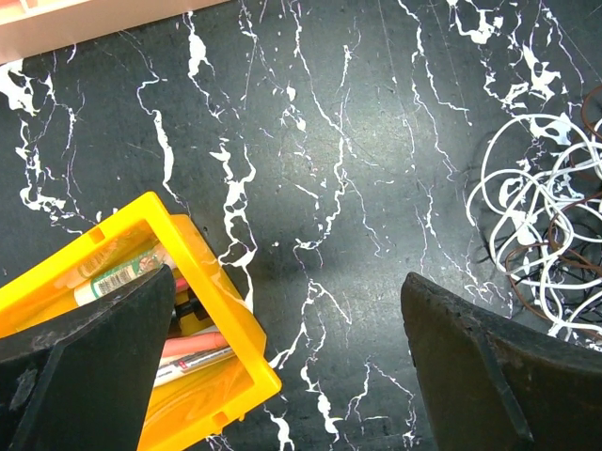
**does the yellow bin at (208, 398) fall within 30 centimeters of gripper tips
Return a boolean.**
True

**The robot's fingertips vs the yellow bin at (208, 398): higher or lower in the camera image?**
Higher

